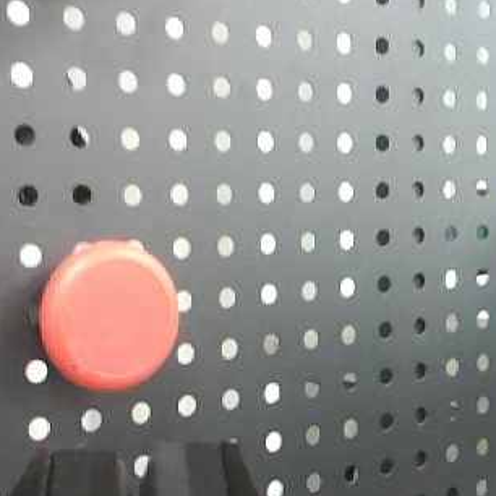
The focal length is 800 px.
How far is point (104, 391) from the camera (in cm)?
23.5
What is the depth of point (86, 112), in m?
0.22
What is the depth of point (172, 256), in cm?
24.0
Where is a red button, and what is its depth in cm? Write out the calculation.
Pixel: (111, 299)
Opposite edges: (109, 242), (109, 389)
Size in the image = 389 - 242 = 147 px
Physical size ≈ 3.9 cm
Depth = focal length × physical size / size in the image = 800 × 3.9 / 147 = 21.2 cm
